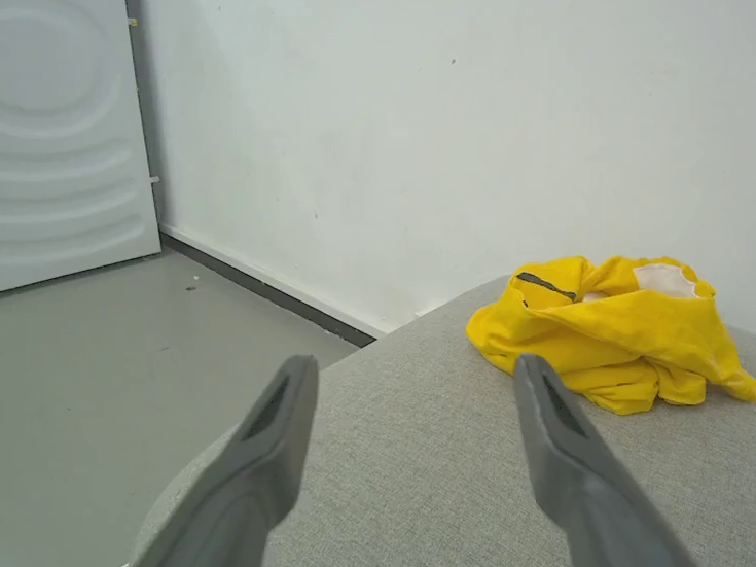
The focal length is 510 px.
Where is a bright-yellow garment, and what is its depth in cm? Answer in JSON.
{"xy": [636, 345], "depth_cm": 31.6}
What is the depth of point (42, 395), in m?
0.916
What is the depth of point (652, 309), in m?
0.325
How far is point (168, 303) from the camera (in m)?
1.260
